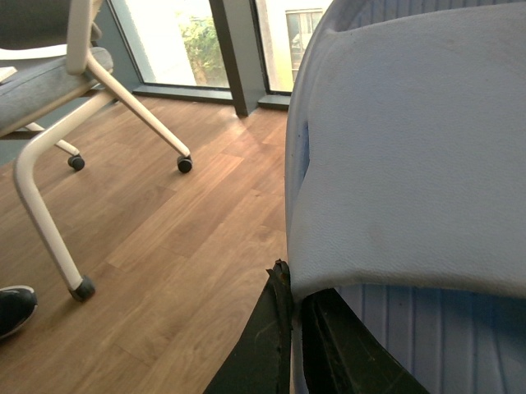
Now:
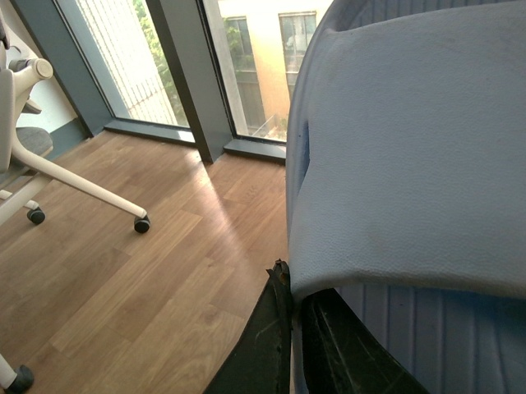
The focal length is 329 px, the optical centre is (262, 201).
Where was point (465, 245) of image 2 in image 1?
on the gripper
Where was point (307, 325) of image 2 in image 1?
on the gripper
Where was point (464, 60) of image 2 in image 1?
moved
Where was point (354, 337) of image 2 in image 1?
on the gripper
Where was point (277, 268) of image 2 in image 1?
on the gripper
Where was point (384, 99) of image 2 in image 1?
moved
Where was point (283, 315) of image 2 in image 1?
on the gripper
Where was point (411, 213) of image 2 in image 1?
on the gripper
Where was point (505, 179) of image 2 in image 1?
on the gripper
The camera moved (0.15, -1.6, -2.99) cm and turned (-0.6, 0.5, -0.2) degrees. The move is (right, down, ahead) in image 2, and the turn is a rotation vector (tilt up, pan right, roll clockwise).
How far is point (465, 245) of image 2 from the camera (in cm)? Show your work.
Match in image 1: it moves with the camera, so can't triangulate
Estimated depth ≈ 6.3 cm
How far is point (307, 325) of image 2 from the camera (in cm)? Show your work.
Match in image 1: it moves with the camera, so can't triangulate
Estimated depth ≈ 7.5 cm
